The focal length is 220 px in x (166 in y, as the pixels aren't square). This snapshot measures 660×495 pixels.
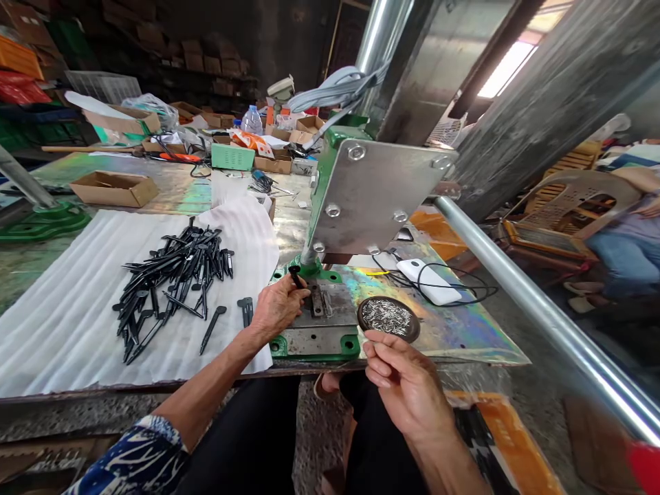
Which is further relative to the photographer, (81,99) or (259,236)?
(81,99)

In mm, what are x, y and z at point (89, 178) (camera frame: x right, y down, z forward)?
(-653, -250, 514)

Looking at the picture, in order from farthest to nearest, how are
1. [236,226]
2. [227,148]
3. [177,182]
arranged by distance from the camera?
[227,148], [177,182], [236,226]

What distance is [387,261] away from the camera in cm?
59.0

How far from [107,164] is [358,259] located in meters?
1.003

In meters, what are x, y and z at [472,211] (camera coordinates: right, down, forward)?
(0.948, -0.324, 1.596)

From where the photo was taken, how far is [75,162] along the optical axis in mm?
652

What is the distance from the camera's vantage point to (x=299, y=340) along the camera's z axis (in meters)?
0.331

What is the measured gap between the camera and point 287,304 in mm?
282

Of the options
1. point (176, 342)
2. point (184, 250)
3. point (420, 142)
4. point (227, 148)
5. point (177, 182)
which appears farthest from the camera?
point (227, 148)

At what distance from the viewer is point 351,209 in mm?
173

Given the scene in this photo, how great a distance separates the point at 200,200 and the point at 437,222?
1.404 m

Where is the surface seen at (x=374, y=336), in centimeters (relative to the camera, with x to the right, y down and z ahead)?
(5.5, 15.3, 28.8)

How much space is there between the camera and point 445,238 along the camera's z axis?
62.00 inches

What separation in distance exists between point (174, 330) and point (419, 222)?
5.040 feet

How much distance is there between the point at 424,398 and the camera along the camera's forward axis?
212 millimetres

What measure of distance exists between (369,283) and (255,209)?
0.357 meters

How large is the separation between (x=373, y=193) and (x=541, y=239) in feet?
5.064

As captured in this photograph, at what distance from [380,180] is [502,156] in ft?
5.082

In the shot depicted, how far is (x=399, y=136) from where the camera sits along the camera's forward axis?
132 mm

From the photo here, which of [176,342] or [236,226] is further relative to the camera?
[236,226]

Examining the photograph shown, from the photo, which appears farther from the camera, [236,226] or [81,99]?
[81,99]

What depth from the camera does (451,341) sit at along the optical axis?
1.468 ft
